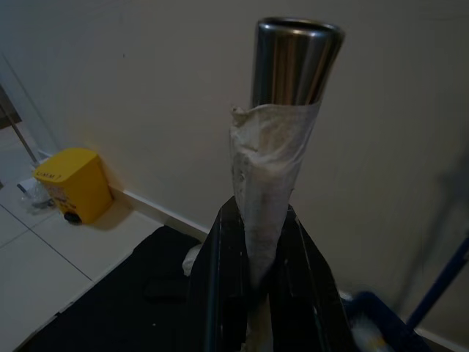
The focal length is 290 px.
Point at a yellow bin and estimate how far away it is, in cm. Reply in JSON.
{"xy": [72, 175], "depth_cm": 99.5}
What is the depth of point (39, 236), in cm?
104.5
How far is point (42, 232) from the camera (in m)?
1.06
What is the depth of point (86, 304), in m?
0.84
